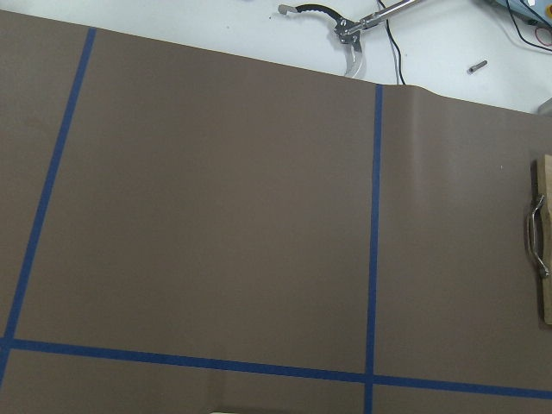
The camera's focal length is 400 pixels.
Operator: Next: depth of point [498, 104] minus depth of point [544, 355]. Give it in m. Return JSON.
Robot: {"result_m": 0.225}
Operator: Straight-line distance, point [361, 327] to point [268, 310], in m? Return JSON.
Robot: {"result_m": 0.115}
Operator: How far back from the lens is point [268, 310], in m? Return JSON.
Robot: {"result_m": 0.473}
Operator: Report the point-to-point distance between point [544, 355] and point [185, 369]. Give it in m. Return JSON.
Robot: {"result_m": 0.450}
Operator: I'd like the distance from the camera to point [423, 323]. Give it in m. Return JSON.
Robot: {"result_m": 0.499}
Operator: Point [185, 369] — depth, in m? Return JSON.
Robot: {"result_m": 0.442}
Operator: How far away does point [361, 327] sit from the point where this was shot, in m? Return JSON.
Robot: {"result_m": 0.486}
